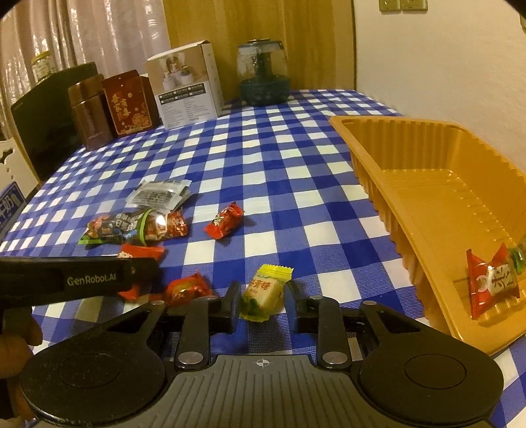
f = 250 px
- How broad is the red candy near (227, 220)?
Options: 2.0 cm | 3.3 cm
- 2.0 cm
- real length of the red candy near (227, 220)?
Options: 3.8 cm | 14.5 cm | 7.4 cm | 2.0 cm
- 3.8 cm
- What is the Euclidean distance between the red candy near (227, 220) and the tray near (444, 194)?
Options: 4.3 cm | 7.8 cm | 25.2 cm | 14.0 cm
- 25.2 cm
- Tell me the distance from the viewpoint to the tray.
Options: 35.0 cm | 23.3 cm
- 23.3 cm
